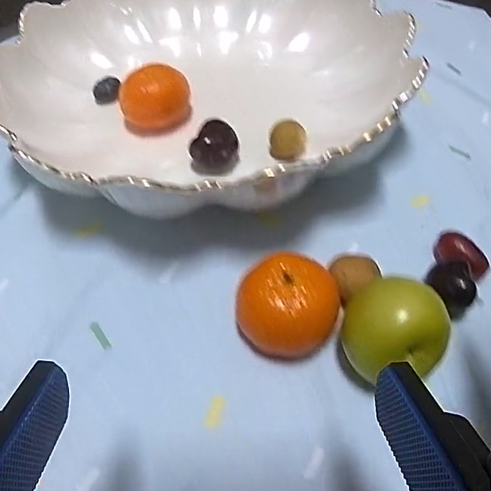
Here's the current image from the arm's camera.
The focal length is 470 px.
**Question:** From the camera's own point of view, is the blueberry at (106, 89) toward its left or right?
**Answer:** left

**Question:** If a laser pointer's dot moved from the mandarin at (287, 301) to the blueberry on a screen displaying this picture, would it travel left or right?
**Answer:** left

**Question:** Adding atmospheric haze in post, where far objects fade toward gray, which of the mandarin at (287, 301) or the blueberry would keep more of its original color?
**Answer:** the mandarin

